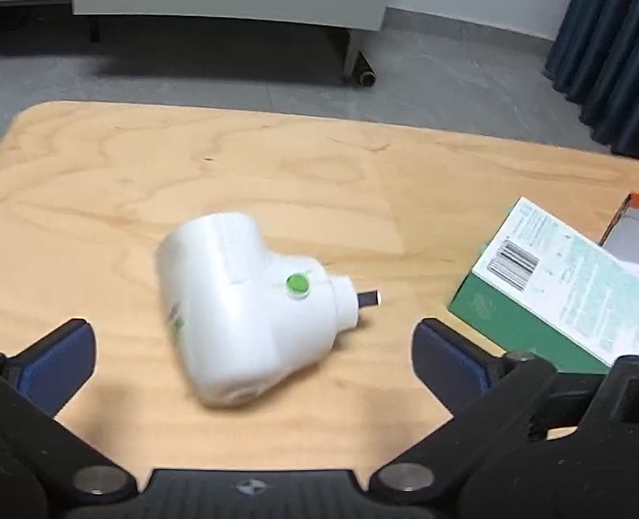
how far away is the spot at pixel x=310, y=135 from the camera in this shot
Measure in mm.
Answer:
About 266 millimeters
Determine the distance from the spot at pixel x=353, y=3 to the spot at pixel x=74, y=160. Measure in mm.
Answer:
About 674 millimeters
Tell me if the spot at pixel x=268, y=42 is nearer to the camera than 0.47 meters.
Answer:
Nope
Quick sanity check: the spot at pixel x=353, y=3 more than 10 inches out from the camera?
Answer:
Yep
